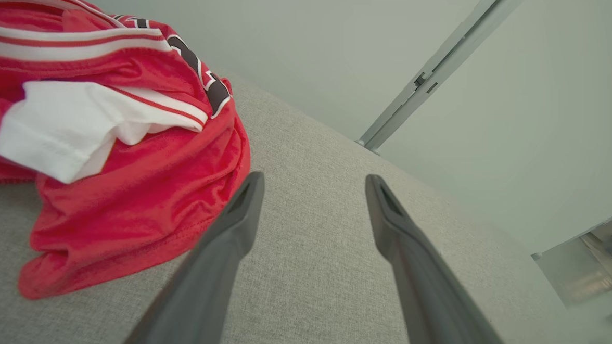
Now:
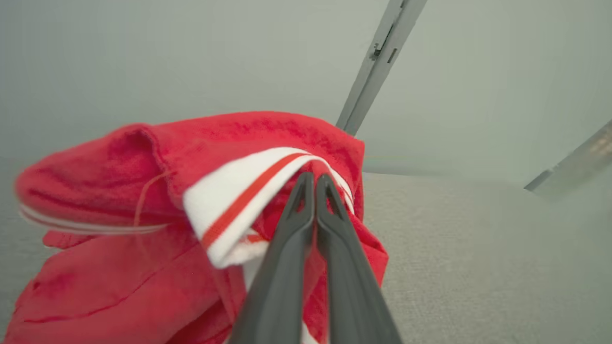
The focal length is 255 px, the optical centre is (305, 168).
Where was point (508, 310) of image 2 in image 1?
[496, 297]
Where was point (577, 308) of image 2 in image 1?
[557, 340]
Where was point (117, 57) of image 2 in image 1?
[244, 14]
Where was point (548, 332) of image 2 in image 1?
[528, 333]
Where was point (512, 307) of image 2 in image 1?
[500, 298]
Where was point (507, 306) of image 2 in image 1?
[495, 295]
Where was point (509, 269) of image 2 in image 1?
[502, 278]
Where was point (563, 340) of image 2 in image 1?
out of view
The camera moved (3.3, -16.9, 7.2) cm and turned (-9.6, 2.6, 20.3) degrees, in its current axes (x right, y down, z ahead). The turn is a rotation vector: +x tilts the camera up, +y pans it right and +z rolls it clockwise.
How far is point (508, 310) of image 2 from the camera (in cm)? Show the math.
In image 1: (496, 297)
Lens distortion: too large to triangulate
Depth by eye ≈ 32.8 cm
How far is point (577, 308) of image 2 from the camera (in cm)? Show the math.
In image 1: (557, 340)
Lens distortion: too large to triangulate
Depth by eye ≈ 38.6 cm
